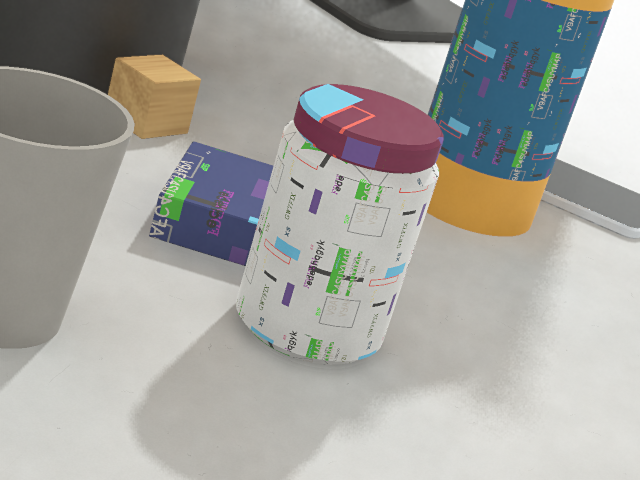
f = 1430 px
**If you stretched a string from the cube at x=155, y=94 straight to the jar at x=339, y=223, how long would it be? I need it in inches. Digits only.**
10.2

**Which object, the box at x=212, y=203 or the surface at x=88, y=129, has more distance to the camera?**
box at x=212, y=203

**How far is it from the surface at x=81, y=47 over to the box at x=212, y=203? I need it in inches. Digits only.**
7.8

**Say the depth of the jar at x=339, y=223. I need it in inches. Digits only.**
26.3

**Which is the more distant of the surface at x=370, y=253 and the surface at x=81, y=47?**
surface at x=81, y=47

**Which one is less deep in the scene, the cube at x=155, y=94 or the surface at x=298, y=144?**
surface at x=298, y=144

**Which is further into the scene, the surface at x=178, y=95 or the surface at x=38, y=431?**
surface at x=178, y=95

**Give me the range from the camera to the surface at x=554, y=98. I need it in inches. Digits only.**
34.5

